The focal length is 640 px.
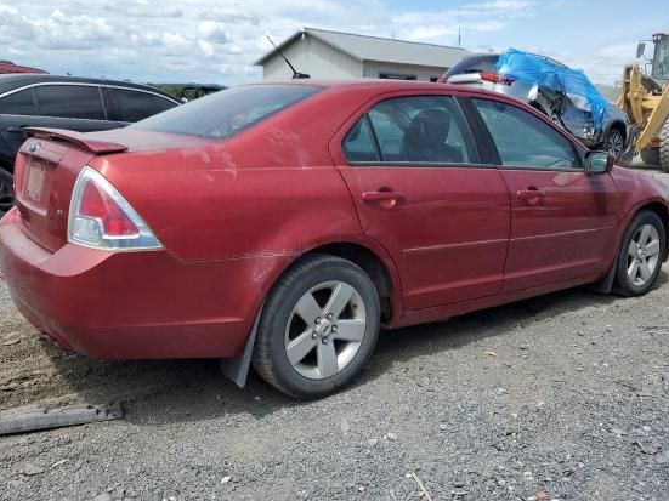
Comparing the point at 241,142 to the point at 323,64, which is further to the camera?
the point at 323,64

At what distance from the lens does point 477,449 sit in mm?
2859

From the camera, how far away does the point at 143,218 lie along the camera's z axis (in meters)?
2.71

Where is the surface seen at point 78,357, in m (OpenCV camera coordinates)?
(-1.44, 0.60, 3.64)

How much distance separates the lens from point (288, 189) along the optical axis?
3064 mm

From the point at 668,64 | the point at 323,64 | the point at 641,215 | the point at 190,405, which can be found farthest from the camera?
the point at 323,64

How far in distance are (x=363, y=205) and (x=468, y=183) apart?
0.81 m

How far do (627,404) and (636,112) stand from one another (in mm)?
13038

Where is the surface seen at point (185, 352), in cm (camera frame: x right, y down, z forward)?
(-68, 46, 294)

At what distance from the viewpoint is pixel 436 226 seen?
3.61 meters

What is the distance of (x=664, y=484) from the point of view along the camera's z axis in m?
2.63

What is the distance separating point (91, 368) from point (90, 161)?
129 cm

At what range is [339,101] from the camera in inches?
134

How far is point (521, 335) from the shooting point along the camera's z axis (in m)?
4.26

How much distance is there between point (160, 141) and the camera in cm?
313

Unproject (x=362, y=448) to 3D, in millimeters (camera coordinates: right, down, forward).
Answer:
(124, 877, 2859)

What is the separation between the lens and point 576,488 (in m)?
2.60

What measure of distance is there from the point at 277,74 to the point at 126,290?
33050 millimetres

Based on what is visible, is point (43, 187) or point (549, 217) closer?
point (43, 187)

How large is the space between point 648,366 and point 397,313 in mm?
1548

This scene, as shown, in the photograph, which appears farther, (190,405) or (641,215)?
(641,215)

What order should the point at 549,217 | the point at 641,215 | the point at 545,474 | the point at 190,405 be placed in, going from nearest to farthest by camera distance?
the point at 545,474, the point at 190,405, the point at 549,217, the point at 641,215

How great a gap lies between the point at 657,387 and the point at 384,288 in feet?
5.22
